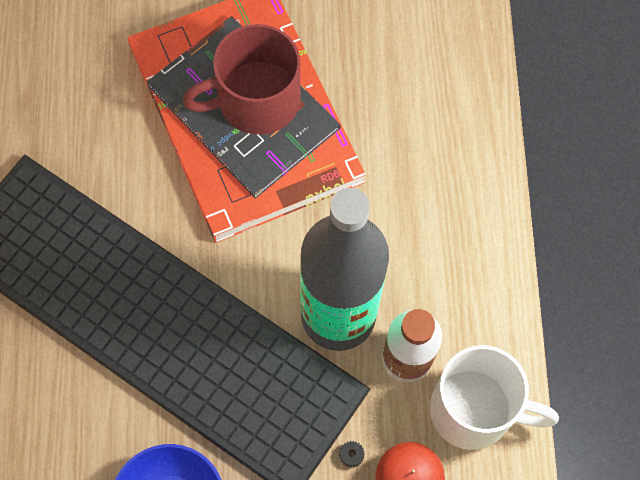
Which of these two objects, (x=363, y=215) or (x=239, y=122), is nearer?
(x=363, y=215)

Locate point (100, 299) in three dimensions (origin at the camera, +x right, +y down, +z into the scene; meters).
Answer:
(-0.218, 0.059, 1.161)

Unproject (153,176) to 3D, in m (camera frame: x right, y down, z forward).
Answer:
(-0.174, -0.066, 1.224)

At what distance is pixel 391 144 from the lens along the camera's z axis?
1.241 m

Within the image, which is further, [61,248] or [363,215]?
[61,248]

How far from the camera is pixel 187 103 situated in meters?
1.165

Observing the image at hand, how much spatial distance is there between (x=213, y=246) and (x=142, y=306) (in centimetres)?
9.8

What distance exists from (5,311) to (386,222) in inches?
15.61

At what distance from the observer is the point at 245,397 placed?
1130mm

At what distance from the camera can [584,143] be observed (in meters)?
2.070

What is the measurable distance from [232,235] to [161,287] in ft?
0.305

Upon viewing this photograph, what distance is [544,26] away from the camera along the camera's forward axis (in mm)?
2148

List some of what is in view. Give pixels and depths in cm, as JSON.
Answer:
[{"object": "keyboard", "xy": [169, 329], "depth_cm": 115.5}, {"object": "mug", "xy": [253, 75], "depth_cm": 122.5}]

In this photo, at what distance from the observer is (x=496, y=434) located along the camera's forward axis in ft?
3.495

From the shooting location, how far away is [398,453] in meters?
1.079

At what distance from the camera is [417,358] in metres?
1.071

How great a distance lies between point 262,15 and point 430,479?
52.8 cm
